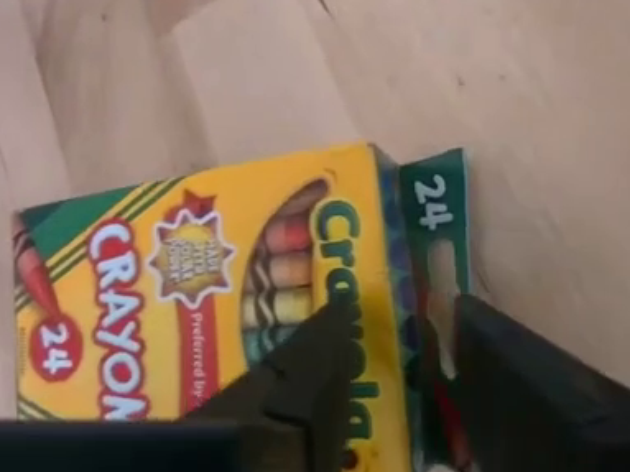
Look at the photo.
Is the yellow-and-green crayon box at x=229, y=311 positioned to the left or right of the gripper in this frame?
left
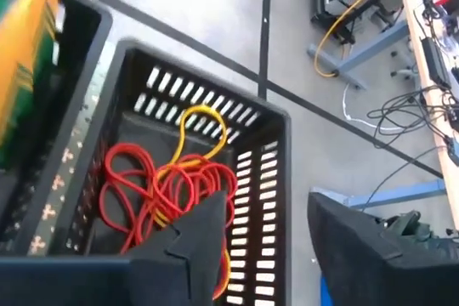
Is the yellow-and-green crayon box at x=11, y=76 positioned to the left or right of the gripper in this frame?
left
